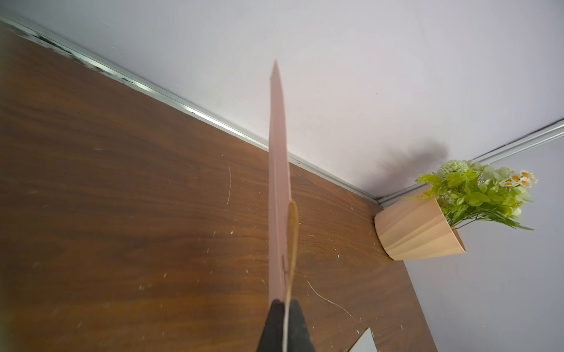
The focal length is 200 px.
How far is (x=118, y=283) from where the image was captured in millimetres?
172

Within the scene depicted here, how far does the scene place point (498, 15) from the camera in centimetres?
27.7

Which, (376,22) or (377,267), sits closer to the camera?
(376,22)

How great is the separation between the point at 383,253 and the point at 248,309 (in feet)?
1.635

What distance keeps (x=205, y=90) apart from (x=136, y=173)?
0.159 metres

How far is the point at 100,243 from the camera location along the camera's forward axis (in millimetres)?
174

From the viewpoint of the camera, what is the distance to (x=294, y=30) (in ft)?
0.851

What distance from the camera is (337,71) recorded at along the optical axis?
315 millimetres

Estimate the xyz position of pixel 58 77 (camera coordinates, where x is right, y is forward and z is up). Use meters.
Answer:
(-0.234, 0.207, 0.112)

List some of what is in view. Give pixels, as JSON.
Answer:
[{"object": "pink envelope", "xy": [277, 182]}]

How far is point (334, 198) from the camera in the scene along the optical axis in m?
0.518

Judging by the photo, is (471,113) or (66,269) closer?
(66,269)

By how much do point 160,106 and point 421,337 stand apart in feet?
2.596

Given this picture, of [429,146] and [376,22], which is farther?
[429,146]

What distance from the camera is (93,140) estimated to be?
20.4cm

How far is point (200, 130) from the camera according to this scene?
1.008ft

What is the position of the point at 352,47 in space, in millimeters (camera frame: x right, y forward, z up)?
(102, 287, 196)

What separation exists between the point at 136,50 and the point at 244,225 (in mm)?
251
